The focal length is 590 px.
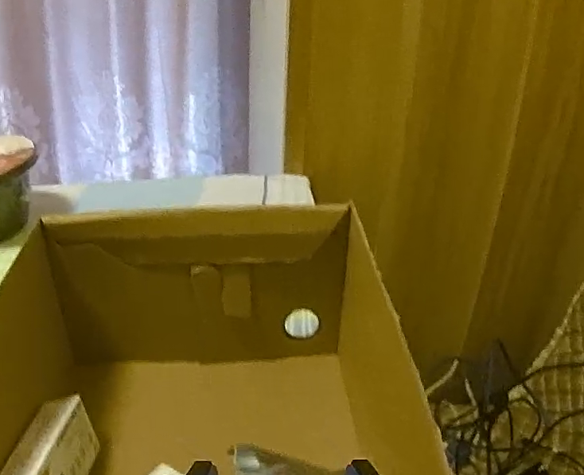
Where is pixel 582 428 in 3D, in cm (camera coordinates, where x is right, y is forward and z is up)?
(39.5, 70.4, -24.2)

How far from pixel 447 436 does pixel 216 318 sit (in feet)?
1.453

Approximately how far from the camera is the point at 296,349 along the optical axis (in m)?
0.445

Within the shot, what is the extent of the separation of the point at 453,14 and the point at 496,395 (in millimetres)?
506

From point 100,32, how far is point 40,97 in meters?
0.247

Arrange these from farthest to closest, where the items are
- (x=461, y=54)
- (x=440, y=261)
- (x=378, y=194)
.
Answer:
(x=440, y=261) > (x=378, y=194) > (x=461, y=54)

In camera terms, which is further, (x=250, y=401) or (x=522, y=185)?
(x=522, y=185)

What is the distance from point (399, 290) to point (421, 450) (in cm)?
62.8

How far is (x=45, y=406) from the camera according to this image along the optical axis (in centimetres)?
33.2

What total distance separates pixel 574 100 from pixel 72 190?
657mm

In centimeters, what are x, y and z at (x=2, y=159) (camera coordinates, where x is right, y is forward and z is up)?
(-29.7, 56.7, 9.0)

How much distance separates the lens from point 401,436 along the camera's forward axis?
270mm

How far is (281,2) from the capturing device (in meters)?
0.730

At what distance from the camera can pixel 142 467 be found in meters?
0.353

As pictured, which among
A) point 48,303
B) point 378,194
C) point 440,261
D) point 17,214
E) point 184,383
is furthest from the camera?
point 440,261

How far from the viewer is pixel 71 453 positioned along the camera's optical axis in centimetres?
31.3

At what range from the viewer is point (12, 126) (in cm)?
147.2

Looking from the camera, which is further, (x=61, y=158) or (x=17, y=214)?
(x=61, y=158)

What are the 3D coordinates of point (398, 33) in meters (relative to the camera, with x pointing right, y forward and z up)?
(0.123, 0.665, 0.242)

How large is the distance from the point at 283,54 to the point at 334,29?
0.257 feet

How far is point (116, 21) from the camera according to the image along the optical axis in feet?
4.574

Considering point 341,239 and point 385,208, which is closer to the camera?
point 341,239

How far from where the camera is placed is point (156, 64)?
4.800ft
